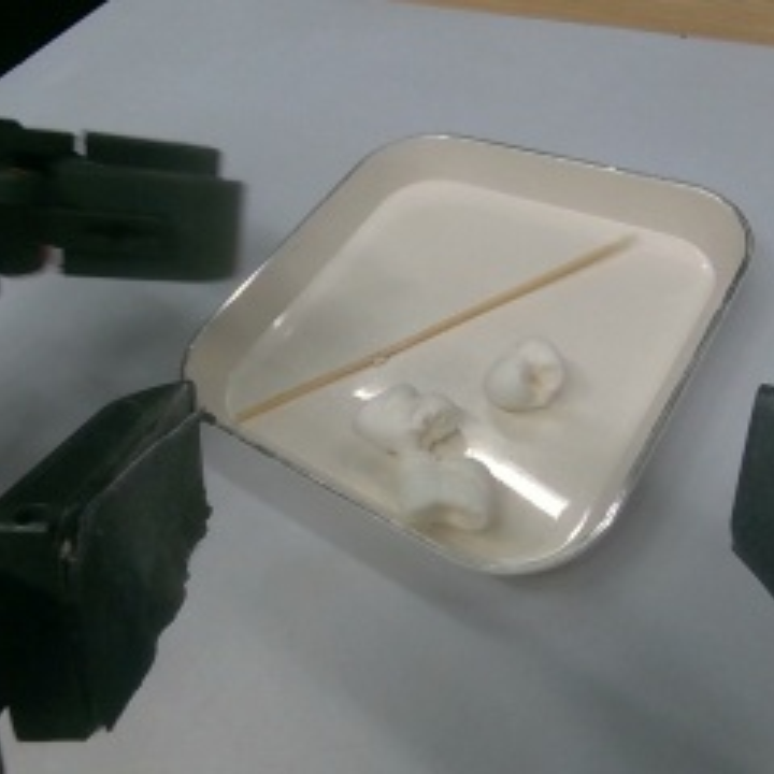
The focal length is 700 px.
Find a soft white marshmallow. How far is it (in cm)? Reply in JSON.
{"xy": [527, 378], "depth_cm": 21.1}
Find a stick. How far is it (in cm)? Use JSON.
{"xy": [620, 243], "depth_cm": 24.7}
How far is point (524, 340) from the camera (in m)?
0.231
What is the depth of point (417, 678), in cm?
17.7
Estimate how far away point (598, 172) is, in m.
0.248
